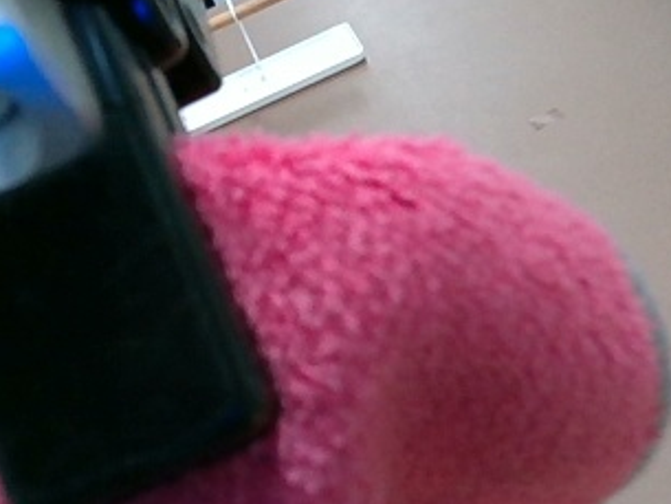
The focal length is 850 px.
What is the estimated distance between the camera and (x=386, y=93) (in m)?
0.922

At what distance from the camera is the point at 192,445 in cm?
7.9

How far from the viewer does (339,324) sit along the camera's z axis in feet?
0.273

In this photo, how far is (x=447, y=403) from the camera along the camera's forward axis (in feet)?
0.305

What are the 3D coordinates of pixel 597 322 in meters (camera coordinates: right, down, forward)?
(0.030, 0.008, 0.097)

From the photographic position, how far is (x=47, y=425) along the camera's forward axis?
79 millimetres

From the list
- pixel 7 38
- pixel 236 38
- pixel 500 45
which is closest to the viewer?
pixel 7 38

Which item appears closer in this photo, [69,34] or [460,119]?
[69,34]

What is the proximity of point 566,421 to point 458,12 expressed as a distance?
3.173 ft

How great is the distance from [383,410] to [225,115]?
94.6cm

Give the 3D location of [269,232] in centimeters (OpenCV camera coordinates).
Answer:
(-0.7, -0.2, 8.5)

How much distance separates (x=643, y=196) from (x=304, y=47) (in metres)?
0.546

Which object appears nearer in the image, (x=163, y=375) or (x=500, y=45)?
(x=163, y=375)

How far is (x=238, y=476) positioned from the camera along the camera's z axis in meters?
0.081

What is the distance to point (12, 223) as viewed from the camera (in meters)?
0.082

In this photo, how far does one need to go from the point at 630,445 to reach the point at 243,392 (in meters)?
0.051

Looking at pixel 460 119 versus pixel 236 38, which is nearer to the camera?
pixel 460 119

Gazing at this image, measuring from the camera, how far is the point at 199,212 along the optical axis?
86 mm

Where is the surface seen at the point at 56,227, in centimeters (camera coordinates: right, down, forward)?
(-2.6, -0.2, 8.2)

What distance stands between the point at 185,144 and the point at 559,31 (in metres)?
0.855

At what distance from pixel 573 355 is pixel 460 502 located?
0.076 feet

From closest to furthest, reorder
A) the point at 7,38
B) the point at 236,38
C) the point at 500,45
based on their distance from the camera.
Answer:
the point at 7,38
the point at 500,45
the point at 236,38

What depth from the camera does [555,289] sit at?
0.310ft
